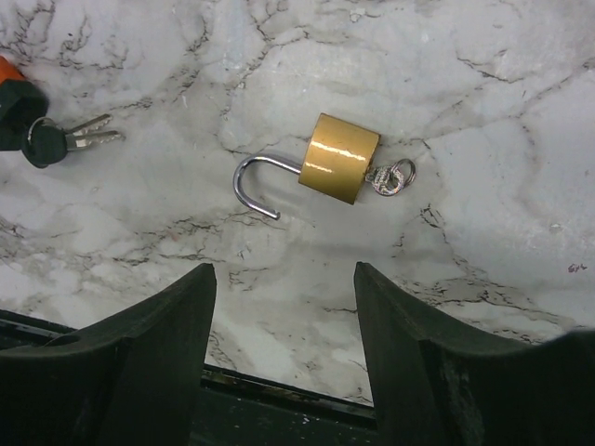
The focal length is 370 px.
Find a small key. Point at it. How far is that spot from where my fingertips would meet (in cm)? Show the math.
Where the fingertips would meet: at (285, 273), depth ~ 14.9 cm
Small key: at (46, 144), depth ~ 21.0 cm
Forward = object depth - fingertip depth = 21.0 - 14.9 = 6.1 cm
Right of the fingertips ~ -14.1 cm
Down from the fingertips ~ -6.7 cm
Straight-line distance = sqrt(forward**2 + right**2 + down**2) = sqrt(6.1**2 + (-14.1)**2 + (-6.7)**2) = 16.8 cm
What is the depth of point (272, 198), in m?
0.205
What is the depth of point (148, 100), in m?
0.212
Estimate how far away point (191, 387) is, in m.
0.112
